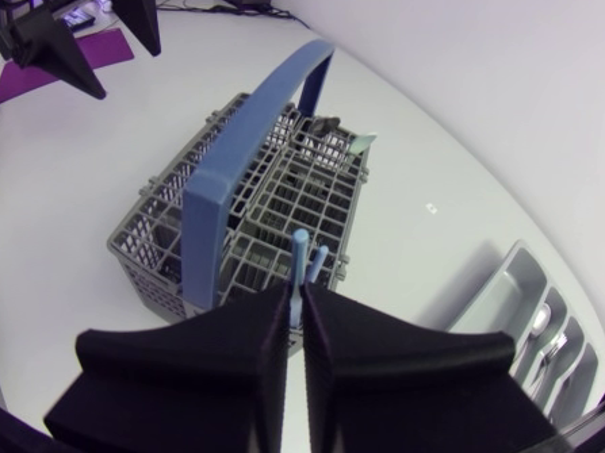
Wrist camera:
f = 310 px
### How far into the scene is the blue carry handle seen at (240, 156), counting from the camera? Roughly is fine.
12 cm

### For this image, determine the depth of the spot at pixel (286, 219). Roughly is fine.
22 cm

### Say the depth of the spot at pixel (538, 219). Roughly is fine.
53 cm

### How far does the camera sit from the spot at pixel (234, 246)? Roughly is fine.
20 cm

### Work out which of the spot at pixel (136, 81) and the spot at pixel (122, 238) is closer to the camera.
The spot at pixel (122, 238)

### Do you think the spot at pixel (528, 345) or the spot at pixel (540, 69) is closer to the camera?
The spot at pixel (528, 345)

